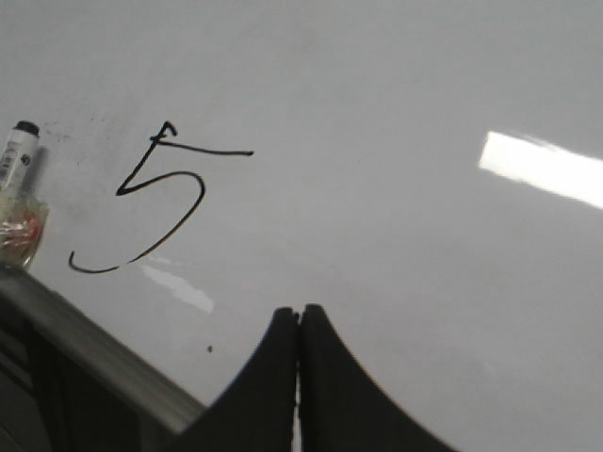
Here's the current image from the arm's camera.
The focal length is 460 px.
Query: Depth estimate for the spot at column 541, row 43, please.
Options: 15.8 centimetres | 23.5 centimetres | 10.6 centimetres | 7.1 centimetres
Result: 23.5 centimetres
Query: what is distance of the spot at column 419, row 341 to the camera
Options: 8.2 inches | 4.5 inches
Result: 8.2 inches
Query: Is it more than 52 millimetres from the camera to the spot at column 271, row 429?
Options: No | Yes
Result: Yes
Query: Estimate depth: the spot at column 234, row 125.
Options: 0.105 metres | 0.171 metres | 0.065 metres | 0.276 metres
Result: 0.276 metres
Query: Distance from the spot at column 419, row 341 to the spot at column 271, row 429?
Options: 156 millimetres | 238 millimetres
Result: 156 millimetres
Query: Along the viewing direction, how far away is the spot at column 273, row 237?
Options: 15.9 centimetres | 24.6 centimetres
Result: 24.6 centimetres
